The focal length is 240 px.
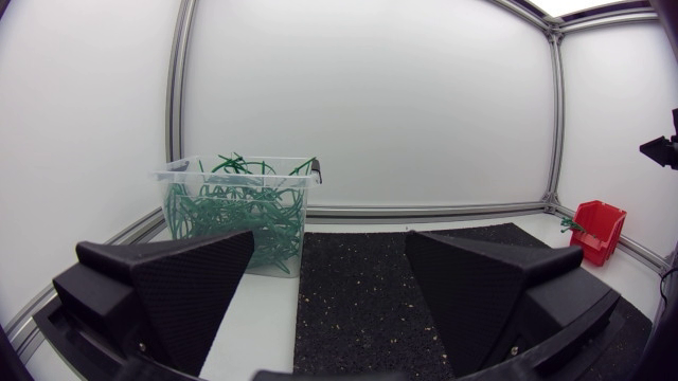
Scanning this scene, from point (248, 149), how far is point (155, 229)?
1.036 ft

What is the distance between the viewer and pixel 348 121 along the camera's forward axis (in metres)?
0.603

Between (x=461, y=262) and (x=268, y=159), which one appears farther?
(x=268, y=159)

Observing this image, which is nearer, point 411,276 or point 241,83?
point 411,276

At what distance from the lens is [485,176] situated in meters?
0.660

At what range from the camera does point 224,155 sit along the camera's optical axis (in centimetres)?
60.0

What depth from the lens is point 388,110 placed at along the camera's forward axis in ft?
1.978

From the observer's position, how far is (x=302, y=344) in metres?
0.216

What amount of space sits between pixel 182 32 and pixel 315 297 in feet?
2.265

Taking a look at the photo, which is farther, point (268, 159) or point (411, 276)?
point (268, 159)

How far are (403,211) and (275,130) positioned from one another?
396mm

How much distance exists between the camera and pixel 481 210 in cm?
63.5

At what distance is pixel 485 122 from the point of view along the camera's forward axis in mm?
623

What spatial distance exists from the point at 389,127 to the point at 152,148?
618 mm

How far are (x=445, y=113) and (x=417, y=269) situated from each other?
2.065 feet

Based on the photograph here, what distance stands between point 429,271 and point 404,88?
59.4 cm

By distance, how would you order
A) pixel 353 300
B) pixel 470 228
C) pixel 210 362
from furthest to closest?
pixel 470 228, pixel 353 300, pixel 210 362

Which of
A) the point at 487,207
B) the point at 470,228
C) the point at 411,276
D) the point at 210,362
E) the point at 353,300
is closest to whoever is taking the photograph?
the point at 210,362

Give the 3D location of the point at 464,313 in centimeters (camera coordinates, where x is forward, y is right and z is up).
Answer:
(5.8, 4.4, -4.5)

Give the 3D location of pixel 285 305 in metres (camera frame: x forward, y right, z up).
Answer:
(0.291, -0.060, -0.183)

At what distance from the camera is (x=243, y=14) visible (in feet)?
1.710

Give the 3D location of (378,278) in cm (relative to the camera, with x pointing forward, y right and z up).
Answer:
(35.1, 7.9, -17.0)

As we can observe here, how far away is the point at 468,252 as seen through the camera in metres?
0.061
